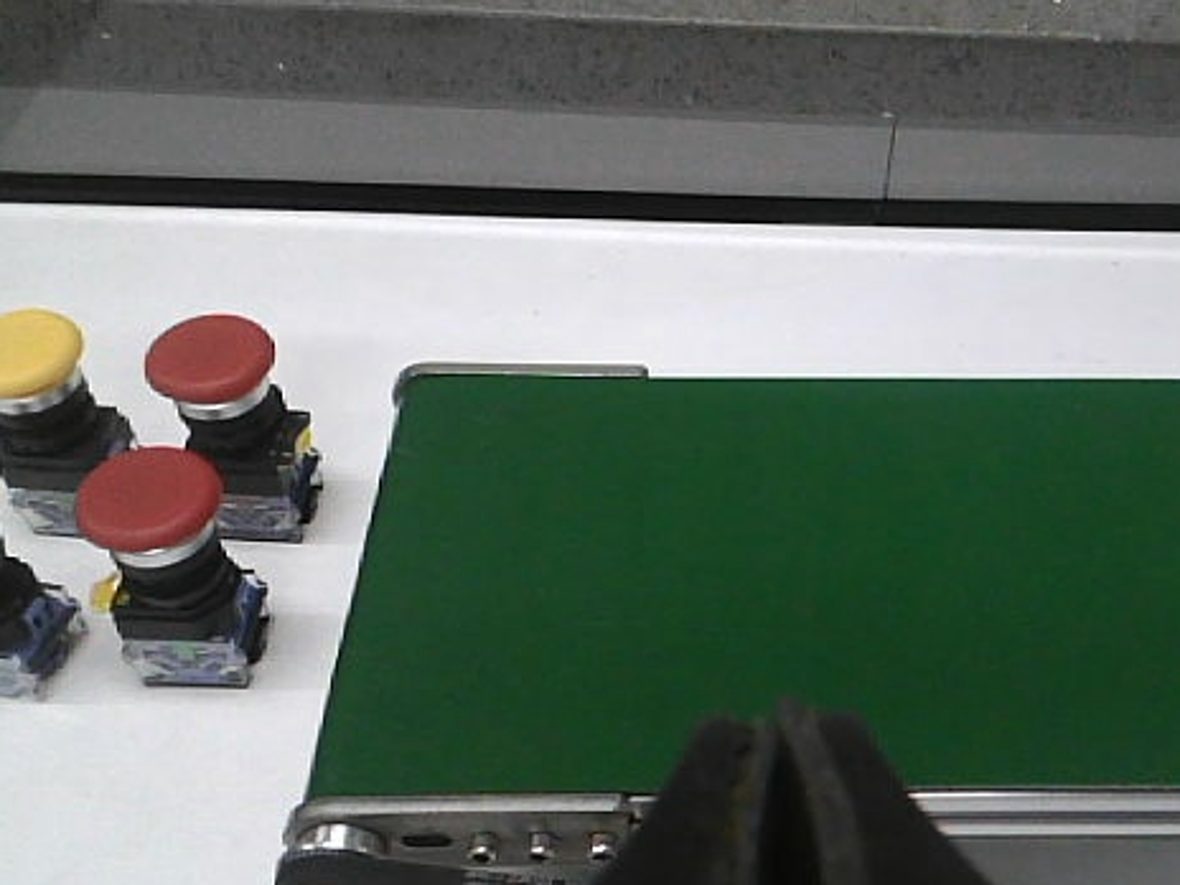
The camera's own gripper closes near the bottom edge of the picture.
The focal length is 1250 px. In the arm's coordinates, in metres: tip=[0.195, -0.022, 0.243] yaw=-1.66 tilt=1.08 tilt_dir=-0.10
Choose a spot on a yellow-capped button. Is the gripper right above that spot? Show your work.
Yellow-capped button: at (21, 382)
Spot straight below the gripper: below the picture
Error right in the picture ~ -0.216 m
Error up in the picture ~ 0.229 m
Picture right, in the arm's axes = (cos(yaw), sin(yaw)) = (cos(-1.66), sin(-1.66)) = (-0.089, -0.996)
Picture up, in the arm's axes = (-sin(yaw), cos(yaw)) = (0.996, -0.089)
Move = error right * picture right + error up * picture up = -0.216 * (-0.089, -0.996) + 0.229 * (0.996, -0.089) = (0.247, 0.195) m
New position = tip + move = (0.195, -0.022) + (0.247, 0.195) = (0.442, 0.173) m
Distance to move = sqrt(0.247**2 + 0.195**2) = 0.315 m
Lined up (within 0.02 m)? 0.315 >= 0.02, so no
